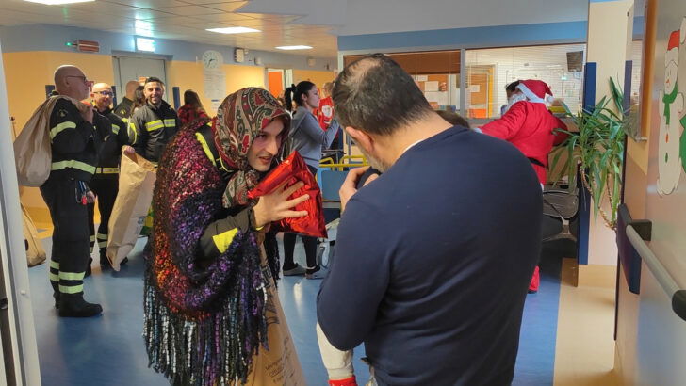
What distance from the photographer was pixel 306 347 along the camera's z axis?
128 inches

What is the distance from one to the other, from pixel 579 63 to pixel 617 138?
2.94 meters

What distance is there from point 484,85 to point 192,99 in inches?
144

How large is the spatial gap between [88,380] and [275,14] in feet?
19.1

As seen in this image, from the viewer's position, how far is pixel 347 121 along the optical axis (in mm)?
1136

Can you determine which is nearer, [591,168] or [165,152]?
[165,152]

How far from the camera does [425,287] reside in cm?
101

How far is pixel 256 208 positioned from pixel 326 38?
9.55 metres

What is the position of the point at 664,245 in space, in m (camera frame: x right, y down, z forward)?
(0.78, 0.13, 1.34)

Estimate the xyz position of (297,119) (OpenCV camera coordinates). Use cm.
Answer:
(-37, -59, 440)

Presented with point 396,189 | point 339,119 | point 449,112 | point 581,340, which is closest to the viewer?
point 396,189

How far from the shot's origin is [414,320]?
1060mm

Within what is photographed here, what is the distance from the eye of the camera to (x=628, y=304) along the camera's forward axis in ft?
7.94

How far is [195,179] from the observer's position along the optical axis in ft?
4.97

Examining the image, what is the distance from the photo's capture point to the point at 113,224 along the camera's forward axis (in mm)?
4465

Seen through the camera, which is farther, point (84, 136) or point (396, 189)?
point (84, 136)

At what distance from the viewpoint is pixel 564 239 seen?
5746 mm

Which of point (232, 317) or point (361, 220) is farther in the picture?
point (232, 317)

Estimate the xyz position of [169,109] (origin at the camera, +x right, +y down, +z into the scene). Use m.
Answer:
(-1.58, -0.76, 4.98)

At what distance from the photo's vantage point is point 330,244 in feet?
16.5

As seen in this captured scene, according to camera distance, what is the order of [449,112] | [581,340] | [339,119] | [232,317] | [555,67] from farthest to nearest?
[555,67], [581,340], [449,112], [232,317], [339,119]

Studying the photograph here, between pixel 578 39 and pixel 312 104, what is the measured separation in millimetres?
3409

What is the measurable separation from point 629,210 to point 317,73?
14095 mm
